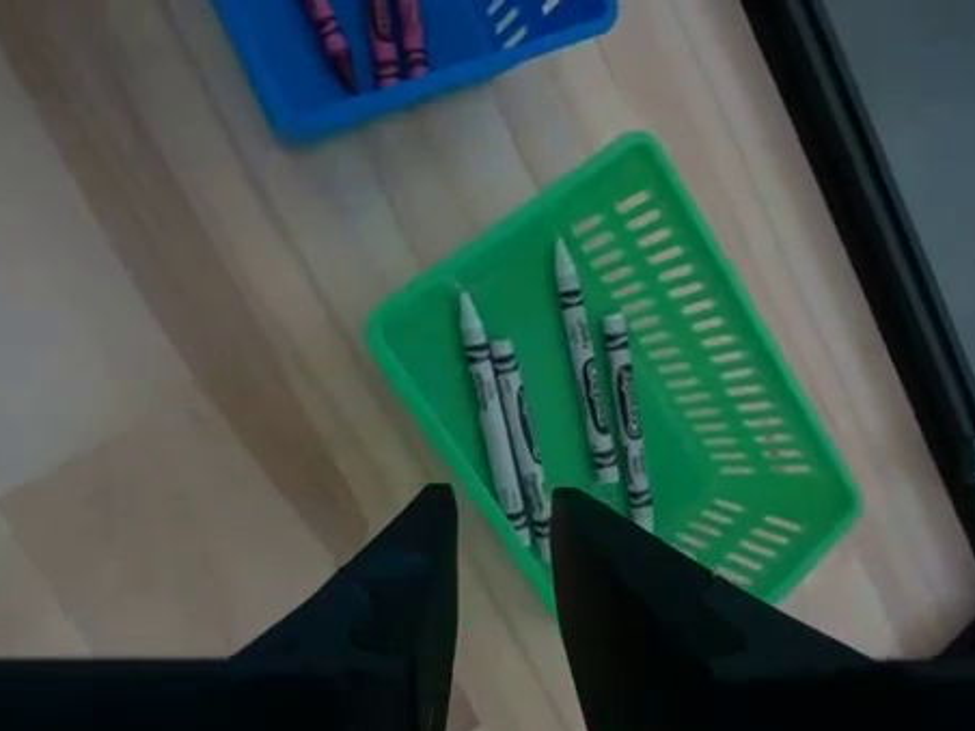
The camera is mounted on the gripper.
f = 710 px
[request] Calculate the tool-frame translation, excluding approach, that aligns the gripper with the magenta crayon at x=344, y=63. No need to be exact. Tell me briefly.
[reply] Shift 2 inches left and 3 inches up.
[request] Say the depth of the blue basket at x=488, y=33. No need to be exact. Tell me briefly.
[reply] 10 inches, roughly.
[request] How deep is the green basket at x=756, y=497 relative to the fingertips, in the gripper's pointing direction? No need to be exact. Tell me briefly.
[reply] Close to 5 inches.
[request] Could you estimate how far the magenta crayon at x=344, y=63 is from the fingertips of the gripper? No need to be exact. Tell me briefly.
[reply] Something like 7 inches.
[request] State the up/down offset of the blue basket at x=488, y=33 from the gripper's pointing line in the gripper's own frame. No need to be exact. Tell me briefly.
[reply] Looks like 3 inches up.
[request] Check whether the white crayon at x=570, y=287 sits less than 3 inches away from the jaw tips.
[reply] no
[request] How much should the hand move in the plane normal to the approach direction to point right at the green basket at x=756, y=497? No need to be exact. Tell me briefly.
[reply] You'd move 4 inches right and 3 inches down.
